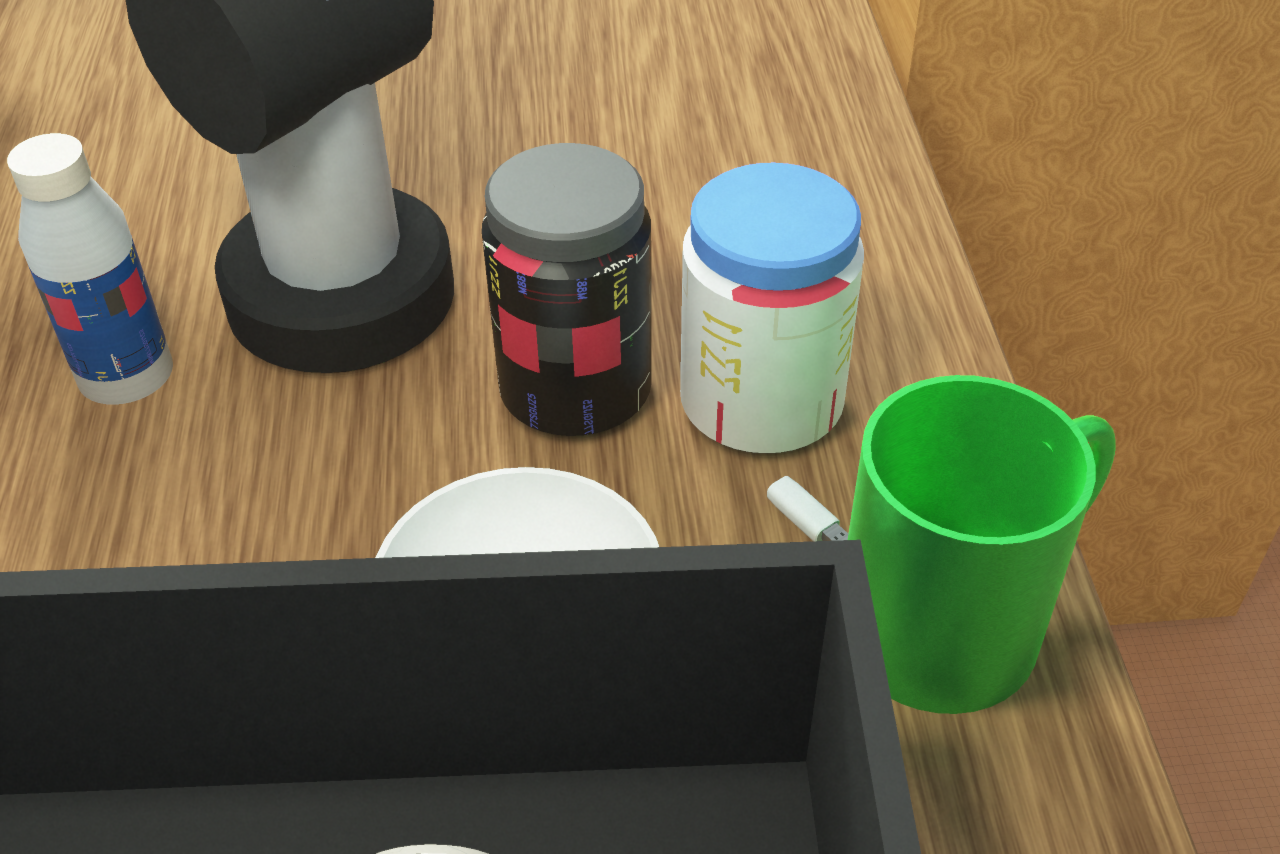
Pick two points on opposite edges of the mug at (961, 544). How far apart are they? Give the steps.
True size ≈ 7.8 cm
Edge pixels: (853, 503), (1061, 583)
Size in the image = √((1061 − 853)² + (583 − 503)²) = 223 px
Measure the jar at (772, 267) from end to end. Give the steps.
True size ≈ 12.6 cm
Edge pixels: (769, 452), (774, 163)
Size in the image = √((774 − 769)² + (452 − 163)²) = 289 px
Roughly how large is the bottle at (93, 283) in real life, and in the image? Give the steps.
True size ≈ 12.9 cm
Edge pixels: (35, 137), (139, 398)
Size in the image = √((139 − 35)² + (398 − 137)²) = 281 px
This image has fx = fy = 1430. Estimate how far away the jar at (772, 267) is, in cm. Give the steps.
Distance = focal length × true size / size in the image = 1430 × 12.6 / 289 = 62.3 cm
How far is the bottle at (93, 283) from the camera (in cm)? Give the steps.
Distance = focal length × true size / size in the image = 1430 × 12.9 / 281 = 65.6 cm
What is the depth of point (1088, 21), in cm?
106.0
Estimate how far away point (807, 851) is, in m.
0.51
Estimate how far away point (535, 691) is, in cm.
49.0
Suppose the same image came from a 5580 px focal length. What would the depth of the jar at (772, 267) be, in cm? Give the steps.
Distance = focal length × true size / size in the image = 5580 × 12.6 / 289 = 243.3 cm
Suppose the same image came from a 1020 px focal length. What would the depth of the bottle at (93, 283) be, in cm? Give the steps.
Distance = focal length × true size / size in the image = 1020 × 12.9 / 281 = 46.8 cm
